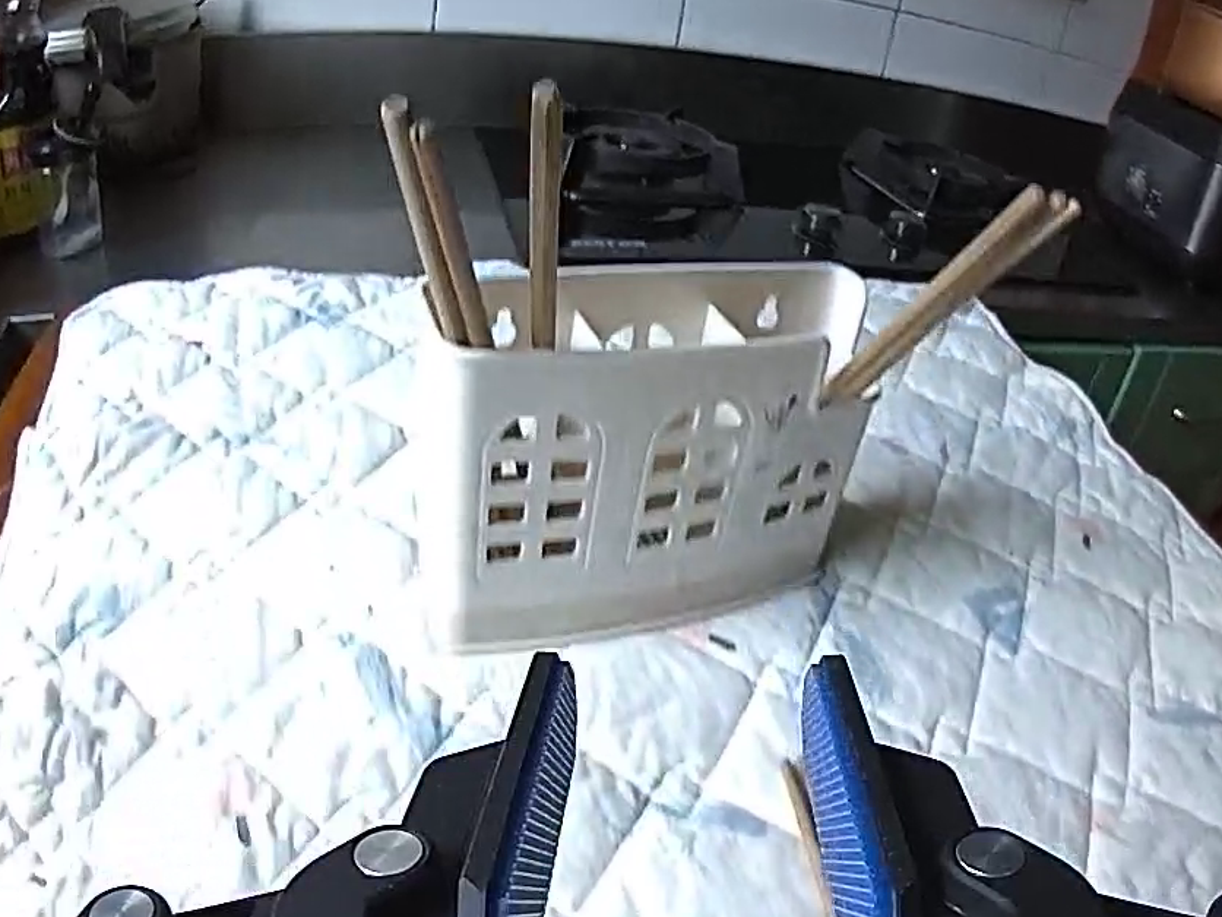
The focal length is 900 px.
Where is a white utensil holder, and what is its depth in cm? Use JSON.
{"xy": [659, 468], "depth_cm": 34.7}
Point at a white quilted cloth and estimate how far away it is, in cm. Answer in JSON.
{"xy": [205, 686], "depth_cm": 32.0}
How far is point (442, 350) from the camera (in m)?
0.288
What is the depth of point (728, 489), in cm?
37.0
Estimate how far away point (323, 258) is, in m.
0.709
